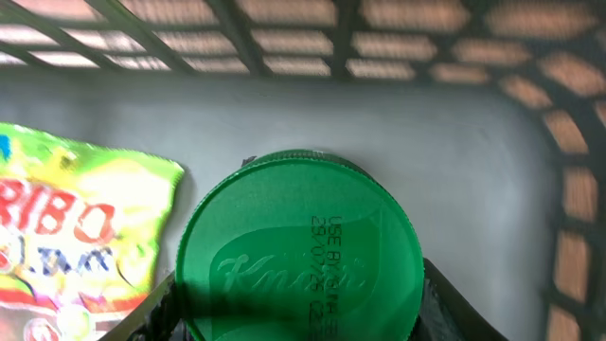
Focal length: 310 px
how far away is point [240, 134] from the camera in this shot The depth is 16.1 cm.
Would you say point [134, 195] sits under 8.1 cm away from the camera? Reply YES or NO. NO.
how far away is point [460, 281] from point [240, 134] My estimate is 14.0 cm.
